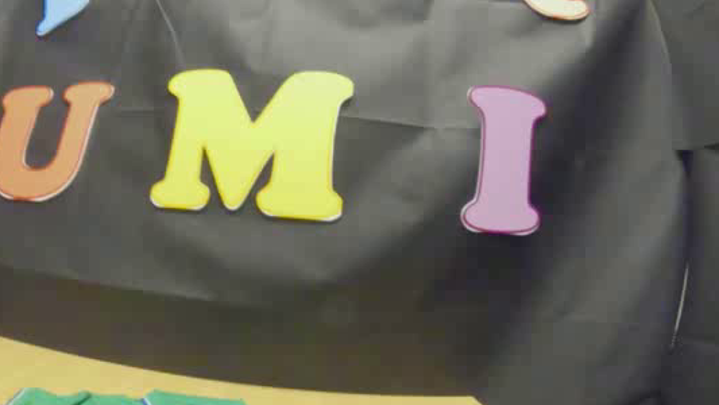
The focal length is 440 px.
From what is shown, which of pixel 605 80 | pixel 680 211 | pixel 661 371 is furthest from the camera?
pixel 605 80

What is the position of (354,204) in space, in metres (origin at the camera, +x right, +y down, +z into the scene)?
(-0.009, 0.004, 0.757)

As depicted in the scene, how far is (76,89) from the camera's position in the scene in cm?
78.0

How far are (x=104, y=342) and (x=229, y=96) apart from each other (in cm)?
59.8

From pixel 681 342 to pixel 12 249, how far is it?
1.38 metres

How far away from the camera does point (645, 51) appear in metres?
0.82

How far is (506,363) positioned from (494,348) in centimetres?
4.4

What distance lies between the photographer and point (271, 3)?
0.85 metres

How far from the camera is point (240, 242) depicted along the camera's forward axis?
728mm

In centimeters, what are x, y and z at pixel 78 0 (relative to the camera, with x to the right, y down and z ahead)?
(-70.0, -64.0, 83.4)

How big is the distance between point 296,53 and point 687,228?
91.2 centimetres

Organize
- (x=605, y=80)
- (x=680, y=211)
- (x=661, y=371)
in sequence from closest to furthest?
(x=661, y=371)
(x=680, y=211)
(x=605, y=80)

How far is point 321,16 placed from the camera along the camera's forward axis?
2.774 ft

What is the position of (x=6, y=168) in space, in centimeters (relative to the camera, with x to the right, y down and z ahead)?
(-76.5, -12.1, 71.1)

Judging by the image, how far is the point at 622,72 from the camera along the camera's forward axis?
0.81 meters

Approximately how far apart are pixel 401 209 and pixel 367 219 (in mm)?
62

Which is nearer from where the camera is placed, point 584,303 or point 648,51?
point 584,303

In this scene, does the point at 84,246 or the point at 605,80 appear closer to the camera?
the point at 84,246

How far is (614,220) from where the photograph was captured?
29.88 inches

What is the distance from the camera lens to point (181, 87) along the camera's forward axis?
78.3 centimetres

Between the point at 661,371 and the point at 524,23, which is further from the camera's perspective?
the point at 524,23

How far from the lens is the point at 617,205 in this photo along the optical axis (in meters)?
0.76

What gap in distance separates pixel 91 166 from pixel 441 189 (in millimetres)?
676
